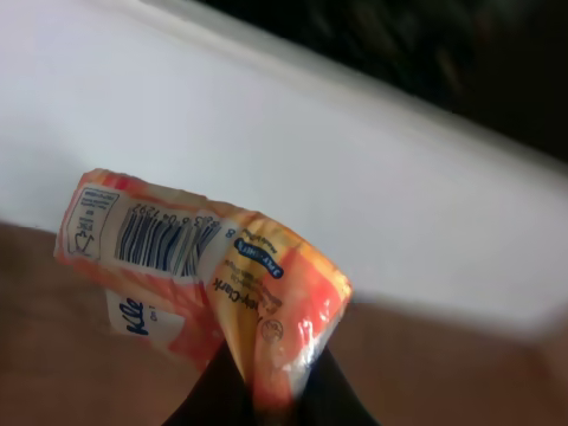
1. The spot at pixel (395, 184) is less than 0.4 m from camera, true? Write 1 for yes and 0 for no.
0
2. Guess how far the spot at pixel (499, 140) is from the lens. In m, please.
roughly 0.574 m
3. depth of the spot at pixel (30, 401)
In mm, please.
roughly 414 mm
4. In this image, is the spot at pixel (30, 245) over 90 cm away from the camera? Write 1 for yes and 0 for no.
0
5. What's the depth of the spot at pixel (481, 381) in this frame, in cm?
roughly 81.2 cm
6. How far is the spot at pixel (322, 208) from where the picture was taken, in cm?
roughly 58.0 cm
